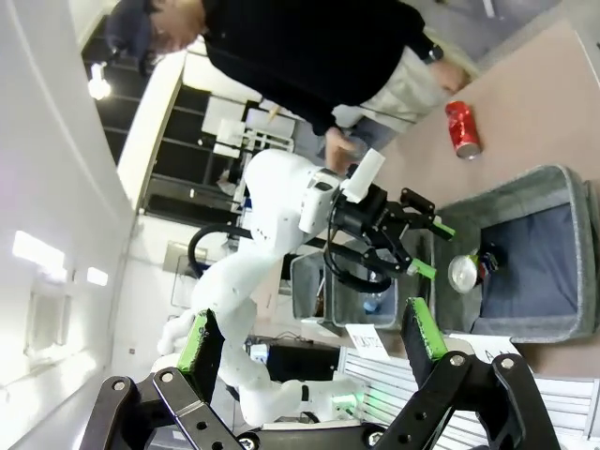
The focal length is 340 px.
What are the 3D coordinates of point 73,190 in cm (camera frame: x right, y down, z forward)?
(-220.5, -39.7, 279.3)

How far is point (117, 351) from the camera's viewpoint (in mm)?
5095

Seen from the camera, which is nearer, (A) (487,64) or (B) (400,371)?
(B) (400,371)

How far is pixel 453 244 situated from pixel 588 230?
0.277 metres

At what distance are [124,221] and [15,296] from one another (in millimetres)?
3488

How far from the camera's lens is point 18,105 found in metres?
1.469

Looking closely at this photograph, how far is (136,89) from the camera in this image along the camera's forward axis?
19.645ft

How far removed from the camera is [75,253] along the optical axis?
3.106 m

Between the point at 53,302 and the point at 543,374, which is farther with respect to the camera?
the point at 53,302

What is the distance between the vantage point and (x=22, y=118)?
1566mm

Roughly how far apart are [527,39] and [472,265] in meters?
1.769

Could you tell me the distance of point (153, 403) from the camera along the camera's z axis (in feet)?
0.326

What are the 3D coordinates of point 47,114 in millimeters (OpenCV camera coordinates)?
(-1850, -853, 1901)

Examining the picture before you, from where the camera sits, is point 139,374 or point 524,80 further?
point 139,374

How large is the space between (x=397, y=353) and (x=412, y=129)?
579 millimetres

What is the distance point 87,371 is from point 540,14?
5.809 m

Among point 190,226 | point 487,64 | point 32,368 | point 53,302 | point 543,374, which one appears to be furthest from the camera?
point 190,226

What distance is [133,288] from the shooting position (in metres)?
5.476

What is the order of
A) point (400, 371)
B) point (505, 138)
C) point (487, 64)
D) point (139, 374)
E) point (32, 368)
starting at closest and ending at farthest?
1. point (505, 138)
2. point (400, 371)
3. point (487, 64)
4. point (32, 368)
5. point (139, 374)

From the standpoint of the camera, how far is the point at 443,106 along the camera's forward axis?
74.6 cm

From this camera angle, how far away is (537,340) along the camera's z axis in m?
0.338

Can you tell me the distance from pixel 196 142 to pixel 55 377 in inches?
202.17

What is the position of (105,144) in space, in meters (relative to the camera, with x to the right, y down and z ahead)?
(-2.260, -1.005, 3.424)
